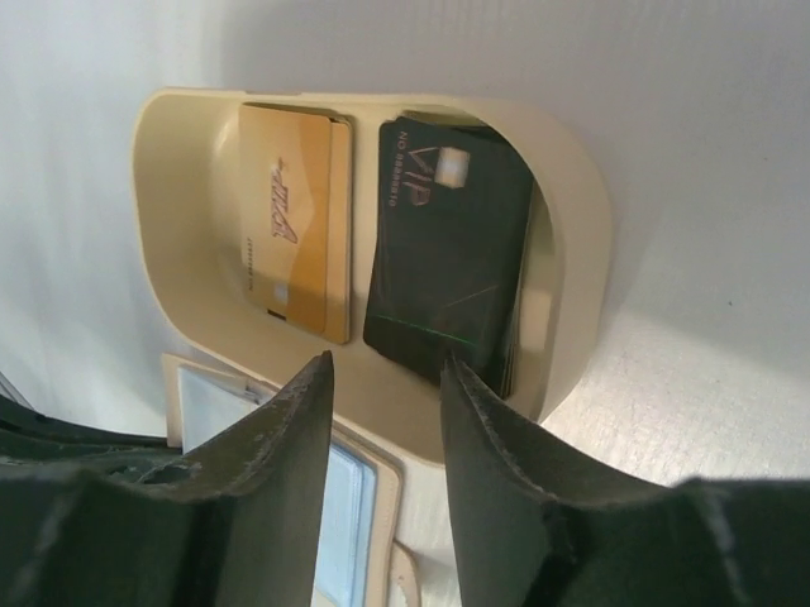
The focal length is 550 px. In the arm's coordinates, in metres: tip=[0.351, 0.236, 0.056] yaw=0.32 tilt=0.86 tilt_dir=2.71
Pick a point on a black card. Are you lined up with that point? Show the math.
Black card: at (456, 177)
Where the gripper would land if lowered vertically: (468, 321)
Offset right in the picture: about -0.008 m
Offset up in the picture: about 0.046 m
Picture right, in the arm's axes = (cos(yaw), sin(yaw)) = (cos(0.32), sin(0.32)) = (0.949, 0.315)
Picture up, in the arm's axes = (-sin(yaw), cos(yaw)) = (-0.315, 0.949)
Move = offset right * picture right + offset up * picture up = -0.008 * (0.949, 0.315) + 0.046 * (-0.315, 0.949) = (-0.022, 0.041) m
Goal = tip + move = (0.351, 0.236) + (-0.022, 0.041) = (0.329, 0.277) m
Length of the move = sqrt((-0.022)^2 + 0.041^2) = 0.047 m
Lined up (within 0.02 m)? 0.047 >= 0.02, so no
